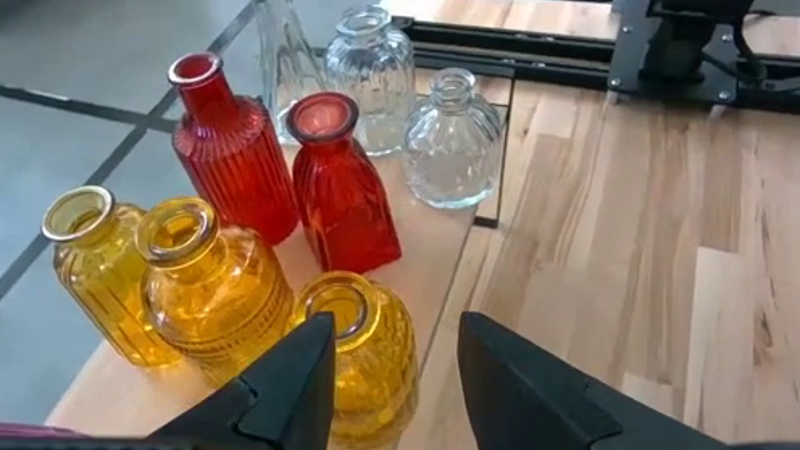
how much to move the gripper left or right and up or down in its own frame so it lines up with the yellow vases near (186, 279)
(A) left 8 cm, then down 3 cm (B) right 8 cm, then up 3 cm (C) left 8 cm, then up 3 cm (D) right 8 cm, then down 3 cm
(A)

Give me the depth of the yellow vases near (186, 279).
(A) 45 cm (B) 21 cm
(B)

